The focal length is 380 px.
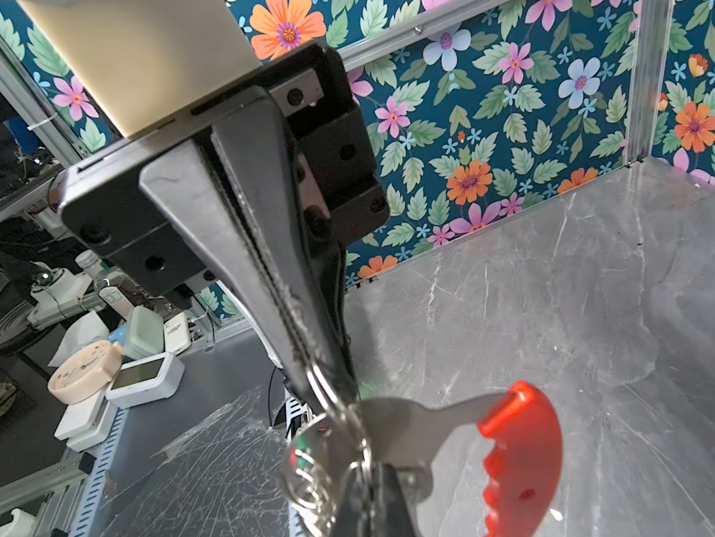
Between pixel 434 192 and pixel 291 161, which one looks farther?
pixel 434 192

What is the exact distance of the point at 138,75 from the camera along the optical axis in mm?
114

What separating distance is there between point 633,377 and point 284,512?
0.496 metres

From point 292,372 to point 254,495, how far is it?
562 millimetres

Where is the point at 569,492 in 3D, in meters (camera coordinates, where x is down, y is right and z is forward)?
(0.241, 0.243, 0.423)

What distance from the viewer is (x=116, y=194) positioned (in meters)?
0.115

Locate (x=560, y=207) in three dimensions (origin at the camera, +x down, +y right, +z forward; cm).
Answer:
(-11.7, 41.7, 76.1)

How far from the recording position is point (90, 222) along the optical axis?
11.7 cm

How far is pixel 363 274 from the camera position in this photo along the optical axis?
0.882 meters

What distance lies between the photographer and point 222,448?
626 millimetres

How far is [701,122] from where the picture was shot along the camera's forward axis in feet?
2.188

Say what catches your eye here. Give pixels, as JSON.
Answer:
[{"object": "flat grey crescent plate", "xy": [413, 426]}, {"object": "red curved strip", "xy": [516, 467]}]

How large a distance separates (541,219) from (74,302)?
4.163ft

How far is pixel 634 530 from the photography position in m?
0.380

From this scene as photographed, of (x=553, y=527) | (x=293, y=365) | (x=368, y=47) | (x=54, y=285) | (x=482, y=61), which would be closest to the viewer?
(x=293, y=365)

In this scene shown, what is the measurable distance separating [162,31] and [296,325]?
8.7 cm

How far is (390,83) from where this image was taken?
26.44 inches

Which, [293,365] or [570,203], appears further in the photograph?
[570,203]
